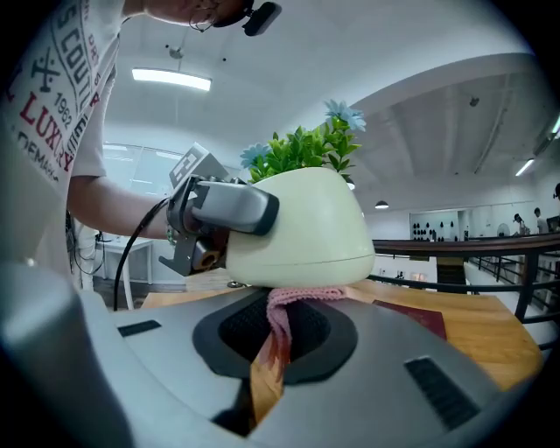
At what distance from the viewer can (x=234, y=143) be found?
2496mm

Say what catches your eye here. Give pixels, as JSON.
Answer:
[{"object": "pot", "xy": [300, 229]}, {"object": "pink knitted cloth", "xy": [281, 309]}]

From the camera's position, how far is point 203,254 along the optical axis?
0.408 ft

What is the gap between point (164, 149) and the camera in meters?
1.781

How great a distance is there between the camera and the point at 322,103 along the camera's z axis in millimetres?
1158

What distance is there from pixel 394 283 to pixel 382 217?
5.833 m

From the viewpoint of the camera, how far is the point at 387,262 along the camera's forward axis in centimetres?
446.8

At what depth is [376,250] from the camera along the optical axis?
2.334 feet

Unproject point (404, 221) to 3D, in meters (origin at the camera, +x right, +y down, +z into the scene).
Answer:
(5.089, 0.034, 4.274)

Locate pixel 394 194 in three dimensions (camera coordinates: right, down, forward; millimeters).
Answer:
(4662, -1084, 4423)

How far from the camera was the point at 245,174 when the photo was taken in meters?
2.606

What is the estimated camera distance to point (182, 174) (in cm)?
13.2

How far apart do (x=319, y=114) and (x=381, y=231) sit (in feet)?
18.697

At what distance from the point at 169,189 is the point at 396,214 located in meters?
7.303
